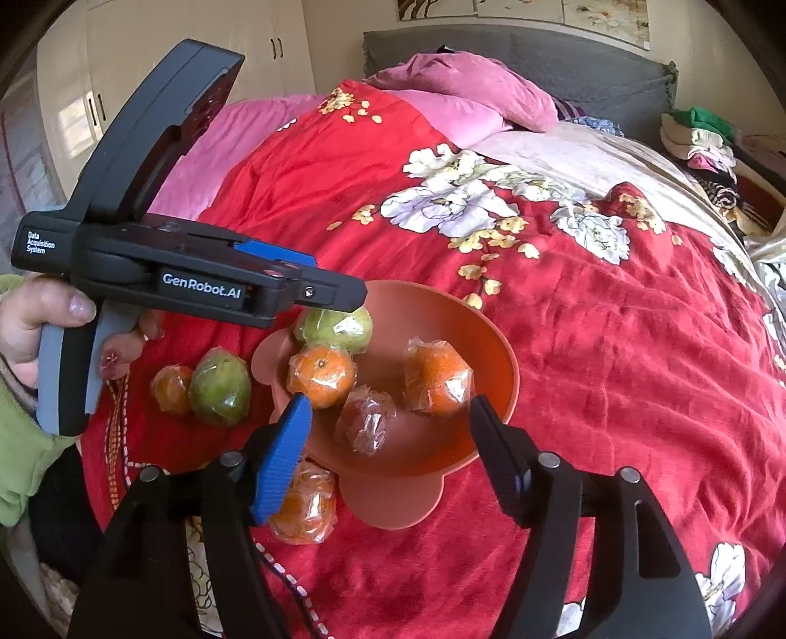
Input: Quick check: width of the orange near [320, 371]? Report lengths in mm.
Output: Probably around 38 mm.
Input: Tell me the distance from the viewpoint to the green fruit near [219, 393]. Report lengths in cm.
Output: Depth: 16.5 cm.
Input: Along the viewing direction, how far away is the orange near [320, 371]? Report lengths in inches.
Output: It's 6.5 in away.
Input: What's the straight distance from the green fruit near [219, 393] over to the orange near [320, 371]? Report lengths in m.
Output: Just about 0.070 m.
